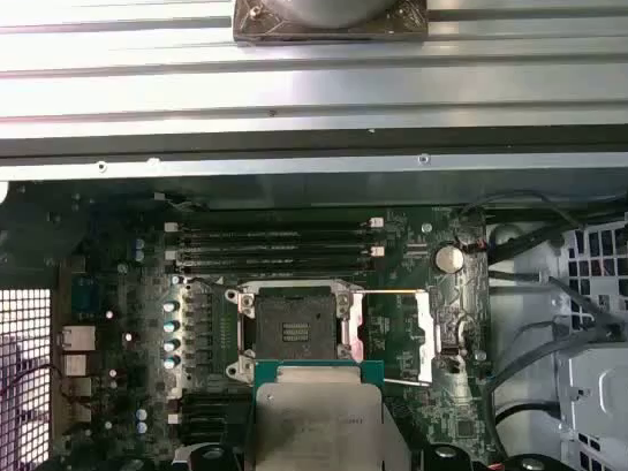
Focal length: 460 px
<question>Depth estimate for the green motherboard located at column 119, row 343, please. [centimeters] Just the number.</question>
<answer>32.9</answer>
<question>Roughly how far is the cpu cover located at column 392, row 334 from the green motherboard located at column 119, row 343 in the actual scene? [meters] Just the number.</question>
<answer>0.201</answer>
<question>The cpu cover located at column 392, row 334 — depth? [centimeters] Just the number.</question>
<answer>33.7</answer>
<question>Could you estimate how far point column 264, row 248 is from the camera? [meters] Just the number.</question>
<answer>0.338</answer>
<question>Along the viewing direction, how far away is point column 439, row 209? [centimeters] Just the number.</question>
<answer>34.6</answer>
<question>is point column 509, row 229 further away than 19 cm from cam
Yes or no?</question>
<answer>Yes</answer>
